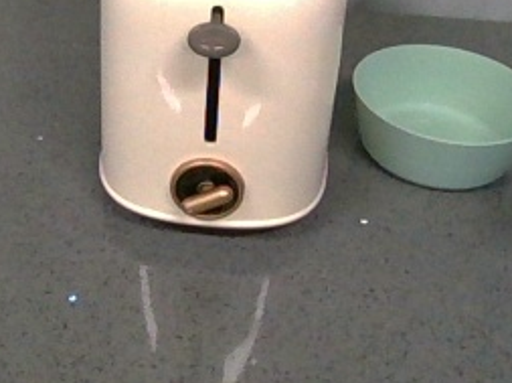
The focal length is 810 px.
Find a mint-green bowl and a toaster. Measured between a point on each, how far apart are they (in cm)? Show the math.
Mint-green bowl: pixel (448, 116), depth ≈ 57.2 cm
Toaster: pixel (219, 27), depth ≈ 36.9 cm
Gap in the image plane ≈ 18.0 cm
Depth gap = 57.2 - 36.9 = 20.3 cm
Straight-line distance = √(gap in the image plane² + depth gap²) = √(18.0² + 20.3²) = 27.1 cm
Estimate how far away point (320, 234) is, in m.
0.47
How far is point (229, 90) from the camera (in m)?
0.40
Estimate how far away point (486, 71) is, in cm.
56.2
